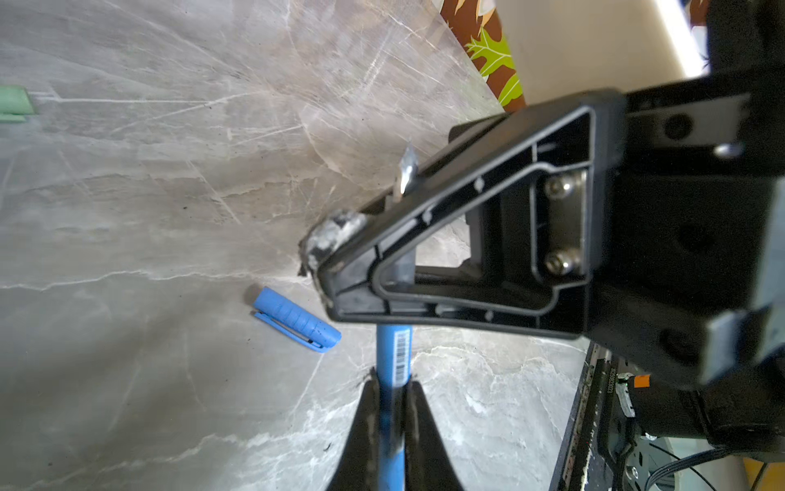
Question: A robot reported the ribbed blue cap at (297, 318) as the less distant object compared with the blue pen at (392, 352). Was that report accurate?
Answer: No.

Question: A rangefinder aimed at the blue pen at (392, 352) accidentally measured the ribbed blue cap at (297, 318) instead. Is the resulting reading for the blue pen at (392, 352) too low or too high?
Answer: Too high.

